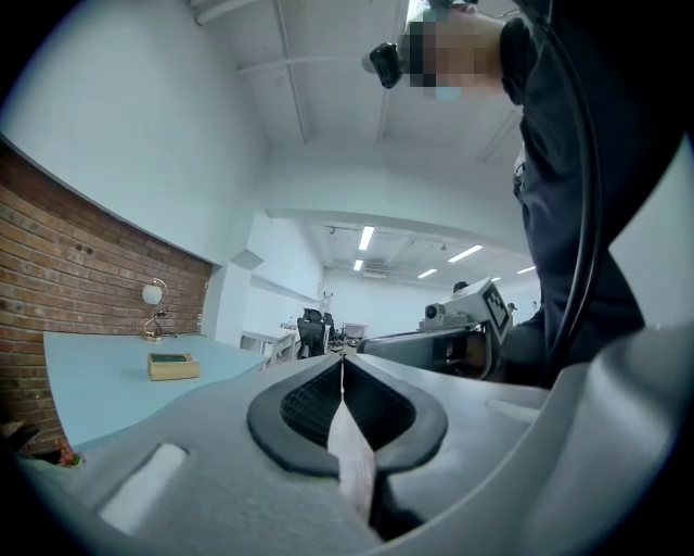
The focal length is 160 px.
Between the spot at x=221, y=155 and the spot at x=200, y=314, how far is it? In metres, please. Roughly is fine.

1.44 metres

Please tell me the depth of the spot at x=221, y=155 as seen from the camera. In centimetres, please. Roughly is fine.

102 centimetres

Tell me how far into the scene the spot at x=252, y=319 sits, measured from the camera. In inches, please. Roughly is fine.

87 inches

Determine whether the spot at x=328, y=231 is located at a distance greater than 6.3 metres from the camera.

no

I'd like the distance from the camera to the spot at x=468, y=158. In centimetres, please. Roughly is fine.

165 centimetres

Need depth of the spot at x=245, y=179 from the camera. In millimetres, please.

1427 millimetres

